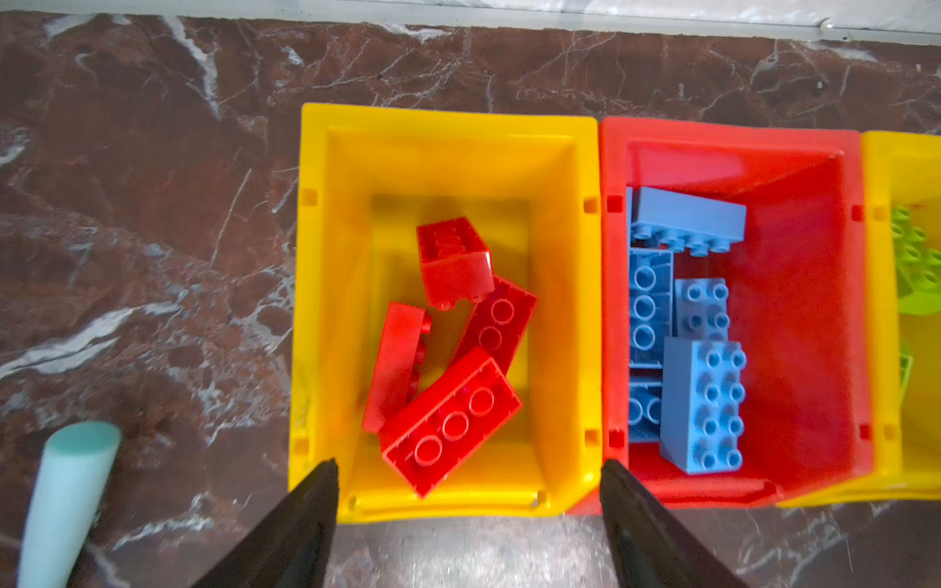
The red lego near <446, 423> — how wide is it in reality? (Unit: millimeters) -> 36 millimeters
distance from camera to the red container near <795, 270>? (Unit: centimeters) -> 16.6 centimeters
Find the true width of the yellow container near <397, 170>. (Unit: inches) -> 4.7 inches
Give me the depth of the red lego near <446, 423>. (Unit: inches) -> 6.2 inches
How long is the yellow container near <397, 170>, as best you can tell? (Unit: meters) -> 0.178 meters
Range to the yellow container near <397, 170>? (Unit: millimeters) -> 167 millimeters
